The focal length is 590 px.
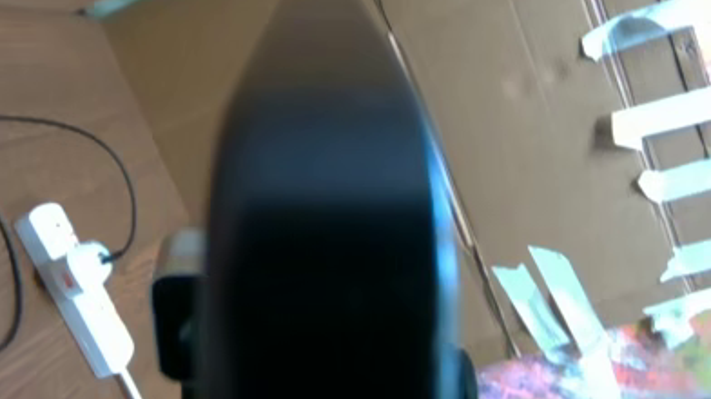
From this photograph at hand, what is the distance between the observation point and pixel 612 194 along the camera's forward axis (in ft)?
3.18

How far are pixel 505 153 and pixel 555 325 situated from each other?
316 mm

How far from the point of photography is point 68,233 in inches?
26.18

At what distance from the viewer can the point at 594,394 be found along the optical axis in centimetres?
106.6

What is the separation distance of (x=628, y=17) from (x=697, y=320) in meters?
0.52

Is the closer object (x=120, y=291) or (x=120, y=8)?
(x=120, y=291)

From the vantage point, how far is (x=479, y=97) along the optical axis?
94.7 cm

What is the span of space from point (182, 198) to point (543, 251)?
627 mm

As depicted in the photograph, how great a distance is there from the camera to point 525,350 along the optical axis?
41.41 inches

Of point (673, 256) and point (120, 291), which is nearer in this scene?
point (120, 291)

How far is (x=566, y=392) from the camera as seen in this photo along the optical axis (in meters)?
1.07

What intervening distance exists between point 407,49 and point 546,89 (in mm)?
229

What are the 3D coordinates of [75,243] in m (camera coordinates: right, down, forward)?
(-0.327, 0.052, 0.672)

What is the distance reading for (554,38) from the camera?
0.92 metres

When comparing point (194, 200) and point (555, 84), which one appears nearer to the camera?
point (555, 84)

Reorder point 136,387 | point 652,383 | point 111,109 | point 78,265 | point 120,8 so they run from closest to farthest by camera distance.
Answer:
point 78,265 → point 136,387 → point 111,109 → point 120,8 → point 652,383

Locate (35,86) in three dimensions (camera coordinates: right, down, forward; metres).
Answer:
(-0.420, -0.149, 0.744)

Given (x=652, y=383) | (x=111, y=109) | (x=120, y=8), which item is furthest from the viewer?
(x=652, y=383)

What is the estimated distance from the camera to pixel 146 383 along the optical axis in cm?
75.2

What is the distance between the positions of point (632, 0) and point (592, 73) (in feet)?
0.39

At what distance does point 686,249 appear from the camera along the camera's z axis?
3.226 feet

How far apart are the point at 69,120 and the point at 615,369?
38.19 inches

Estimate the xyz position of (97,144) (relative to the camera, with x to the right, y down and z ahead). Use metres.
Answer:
(-0.375, -0.080, 0.832)
